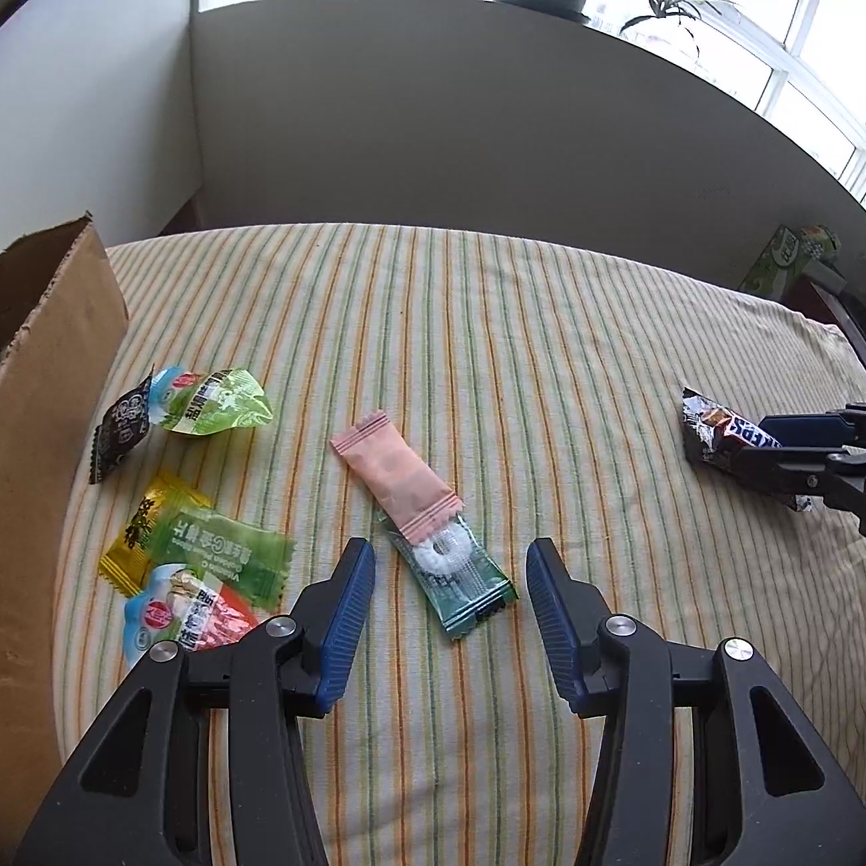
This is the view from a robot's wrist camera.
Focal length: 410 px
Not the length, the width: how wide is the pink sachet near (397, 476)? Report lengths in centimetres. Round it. 2
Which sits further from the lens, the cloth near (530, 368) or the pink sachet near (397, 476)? cloth
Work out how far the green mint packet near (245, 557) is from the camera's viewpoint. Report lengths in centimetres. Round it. 11
